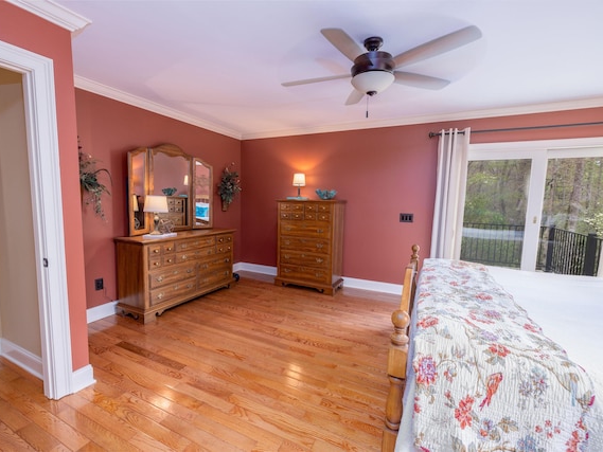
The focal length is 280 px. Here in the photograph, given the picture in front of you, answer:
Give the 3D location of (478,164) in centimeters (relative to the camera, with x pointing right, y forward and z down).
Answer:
(227, 377, -80)

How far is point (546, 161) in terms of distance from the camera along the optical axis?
3.43 meters

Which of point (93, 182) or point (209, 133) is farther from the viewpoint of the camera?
point (209, 133)

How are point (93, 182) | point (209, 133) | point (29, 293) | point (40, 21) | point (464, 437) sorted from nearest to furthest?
point (464, 437) < point (40, 21) < point (29, 293) < point (93, 182) < point (209, 133)

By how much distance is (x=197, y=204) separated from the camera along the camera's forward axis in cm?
413

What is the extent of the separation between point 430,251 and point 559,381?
2936 millimetres

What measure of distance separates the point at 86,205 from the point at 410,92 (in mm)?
3545

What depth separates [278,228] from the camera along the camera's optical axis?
14.1 feet

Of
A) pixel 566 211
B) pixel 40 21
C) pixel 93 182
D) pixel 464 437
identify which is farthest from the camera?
pixel 566 211

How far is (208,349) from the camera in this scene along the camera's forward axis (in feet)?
8.18

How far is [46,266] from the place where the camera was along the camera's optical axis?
1.68 meters

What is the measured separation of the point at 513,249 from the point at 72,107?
468cm

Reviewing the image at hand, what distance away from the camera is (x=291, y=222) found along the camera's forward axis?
420 centimetres

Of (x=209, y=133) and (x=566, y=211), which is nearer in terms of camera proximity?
(x=566, y=211)

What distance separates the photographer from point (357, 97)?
2425 mm

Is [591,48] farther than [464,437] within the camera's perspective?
Yes

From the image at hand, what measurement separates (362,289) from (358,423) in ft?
8.71

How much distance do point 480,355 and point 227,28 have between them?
2.29 metres

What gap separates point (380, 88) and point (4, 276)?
3208mm

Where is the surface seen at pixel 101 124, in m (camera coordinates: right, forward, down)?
(-2.13, 2.92, -1.08)

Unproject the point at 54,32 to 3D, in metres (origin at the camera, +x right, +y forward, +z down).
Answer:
(-1.50, 1.65, -1.17)

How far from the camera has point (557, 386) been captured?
1.05 m

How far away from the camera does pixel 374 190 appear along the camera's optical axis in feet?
13.8
